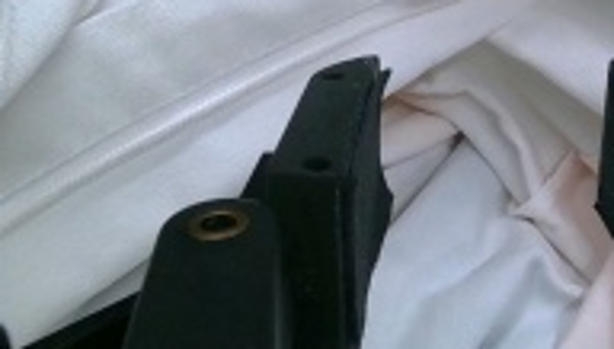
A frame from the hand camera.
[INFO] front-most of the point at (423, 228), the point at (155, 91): The point at (155, 91)
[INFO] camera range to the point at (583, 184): 23.2cm
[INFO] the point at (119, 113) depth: 17.5cm
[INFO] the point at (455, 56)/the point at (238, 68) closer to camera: The point at (238, 68)
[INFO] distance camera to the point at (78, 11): 16.7cm
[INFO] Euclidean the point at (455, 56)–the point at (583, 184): 6.6cm
